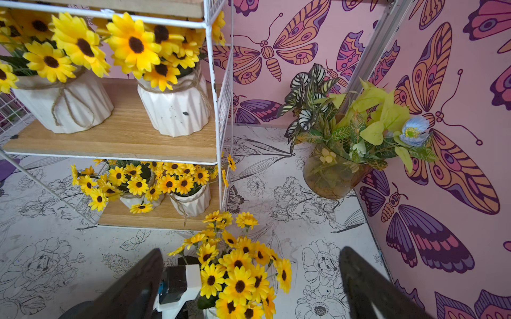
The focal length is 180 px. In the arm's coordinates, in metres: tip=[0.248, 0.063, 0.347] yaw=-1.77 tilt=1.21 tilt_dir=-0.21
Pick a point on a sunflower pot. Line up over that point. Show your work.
Sunflower pot: pixel (178, 109)
Where the gripper would land: (247, 300)
Offset right in the image ≈ -0.097 m
Offset up in the image ≈ 0.174 m
Image right, in the arm's axes = (cos(yaw), sin(yaw)) = (cos(-1.77), sin(-1.77)) = (-0.198, -0.980)
Image up, in the arm's axes = (-sin(yaw), cos(yaw)) = (0.980, -0.198)
Move = offset right × image right + offset up × image up = -0.097 × (-0.198, -0.980) + 0.174 × (0.980, -0.198) = (0.190, 0.061) m
Goal = tip + move = (0.248, 0.063) + (0.190, 0.061) = (0.438, 0.124) m
Length of the move = √(0.190² + 0.061²) = 0.200 m
Lined up before moving (within 0.02 m)? 0.200 ≥ 0.02, so no
